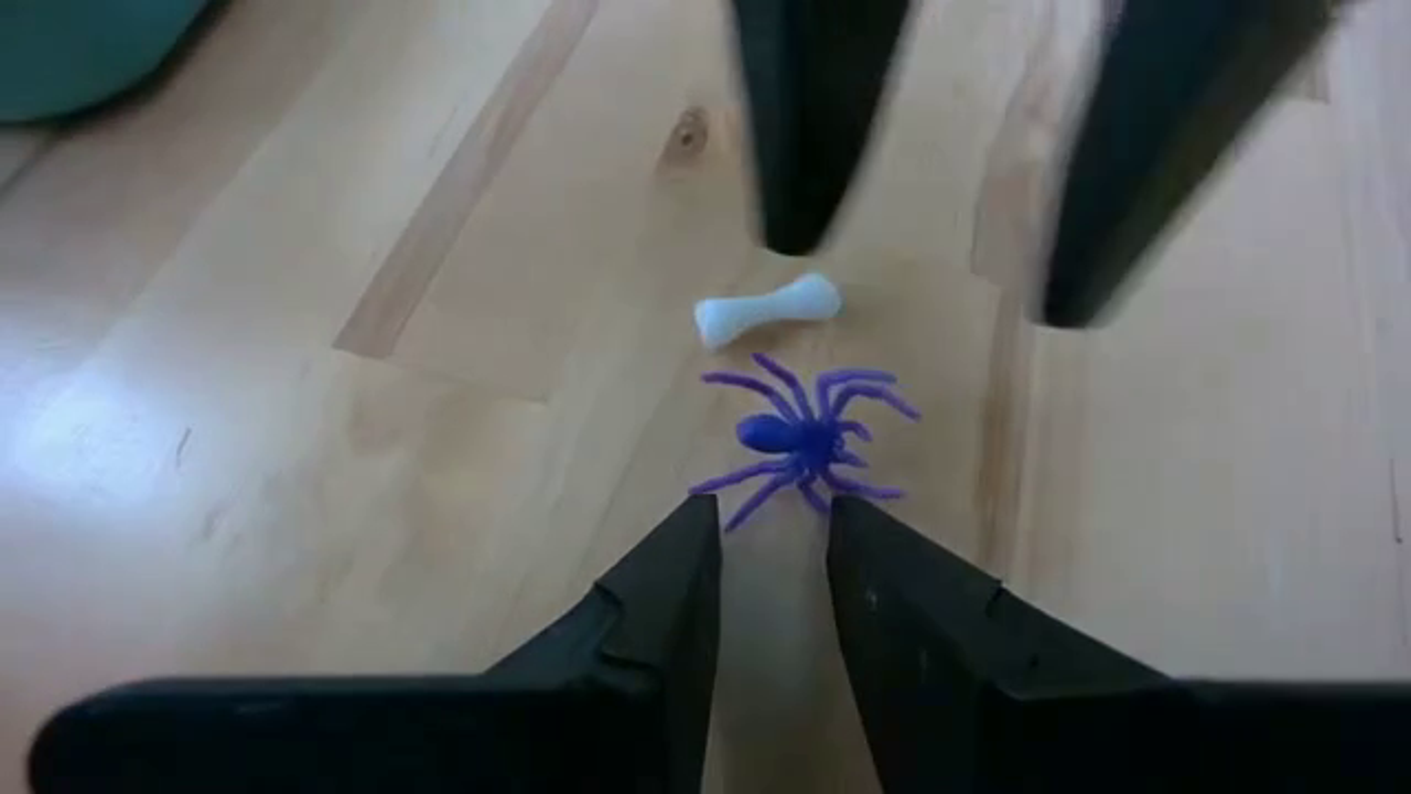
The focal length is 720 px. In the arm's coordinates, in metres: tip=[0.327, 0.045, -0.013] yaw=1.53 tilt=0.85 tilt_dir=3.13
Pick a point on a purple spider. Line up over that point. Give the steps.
Purple spider: at (799, 437)
Going straight down, the gripper lands at: (777, 528)
Offset right in the image ~ 0.004 m
Offset up in the image ~ 0.013 m
Image right, in the arm's axes = (cos(yaw), sin(yaw)) = (cos(1.53), sin(1.53)) = (0.041, 0.999)
Image up, in the arm's axes = (-sin(yaw), cos(yaw)) = (-0.999, 0.041)
Move = offset right * image right + offset up * image up = 0.004 * (0.041, 0.999) + 0.013 * (-0.999, 0.041) = (-0.013, 0.005) m
New position = tip + move = (0.327, 0.045) + (-0.013, 0.005) = (0.314, 0.050) m
Length of the move = sqrt((-0.013)**2 + 0.005**2) = 0.014 m
Lined up already (within 0.02 m)? 0.014 < 0.02, so yes
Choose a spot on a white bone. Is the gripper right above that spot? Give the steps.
White bone: at (766, 312)
Going straight down, the gripper lands at: (777, 528)
Offset right in the image ~ -0.001 m
Offset up in the image ~ 0.037 m
Image right, in the arm's axes = (cos(yaw), sin(yaw)) = (cos(1.53), sin(1.53)) = (0.041, 0.999)
Image up, in the arm's axes = (-sin(yaw), cos(yaw)) = (-0.999, 0.041)
Move = offset right * image right + offset up * image up = -0.001 * (0.041, 0.999) + 0.037 * (-0.999, 0.041) = (-0.037, 0.001) m
New position = tip + move = (0.327, 0.045) + (-0.037, 0.001) = (0.290, 0.046) m
Length of the move = sqrt((-0.037)**2 + 0.001**2) = 0.037 m
Lined up (within 0.02 m)? 0.037 >= 0.02, so no
